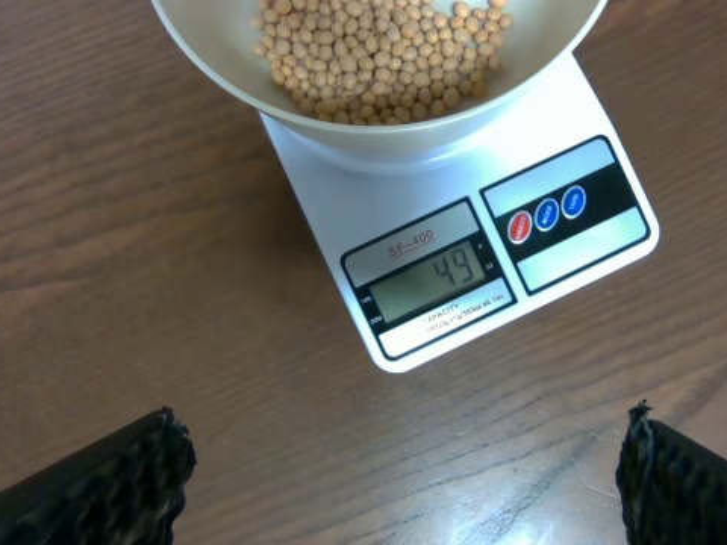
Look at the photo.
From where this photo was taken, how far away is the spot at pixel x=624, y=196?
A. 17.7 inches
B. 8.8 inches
B
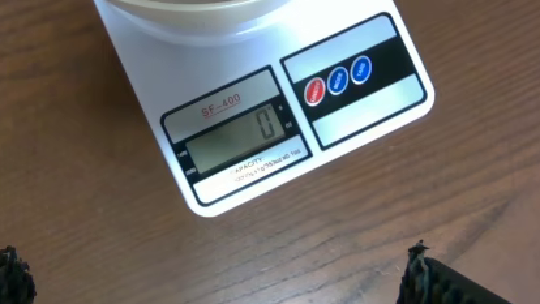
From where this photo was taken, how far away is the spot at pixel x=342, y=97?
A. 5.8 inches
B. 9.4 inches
B
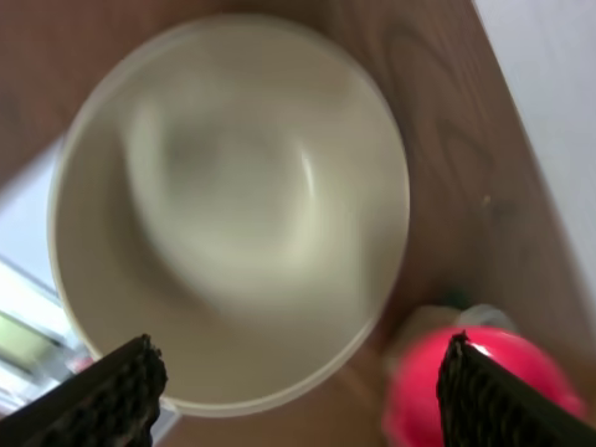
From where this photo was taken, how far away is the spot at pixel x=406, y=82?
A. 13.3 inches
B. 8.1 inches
A
